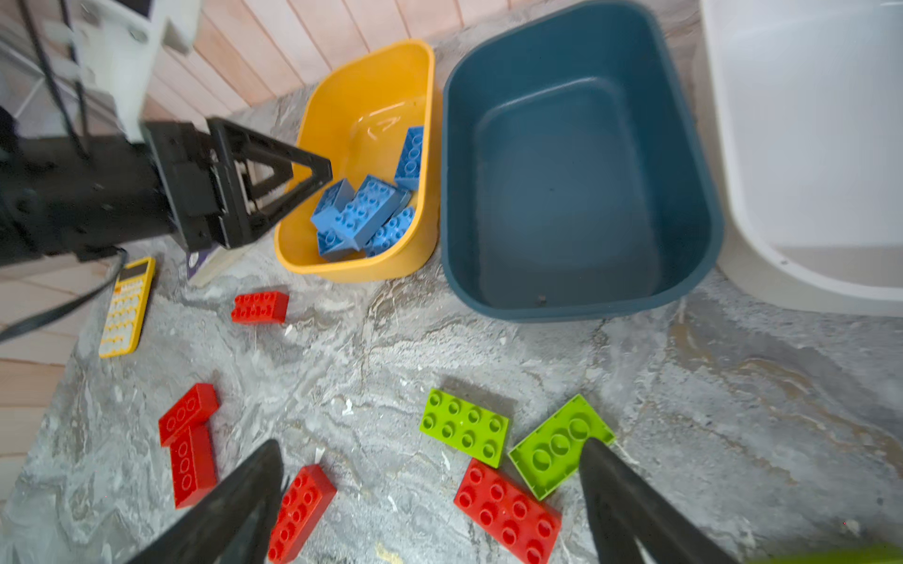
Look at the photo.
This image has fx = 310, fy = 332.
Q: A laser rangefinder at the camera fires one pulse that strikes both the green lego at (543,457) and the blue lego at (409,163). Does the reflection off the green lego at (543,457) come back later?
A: no
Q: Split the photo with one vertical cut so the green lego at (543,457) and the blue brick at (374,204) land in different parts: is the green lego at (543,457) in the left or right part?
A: right
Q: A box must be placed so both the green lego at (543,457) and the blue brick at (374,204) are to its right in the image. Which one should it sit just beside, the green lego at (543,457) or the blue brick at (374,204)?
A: the blue brick
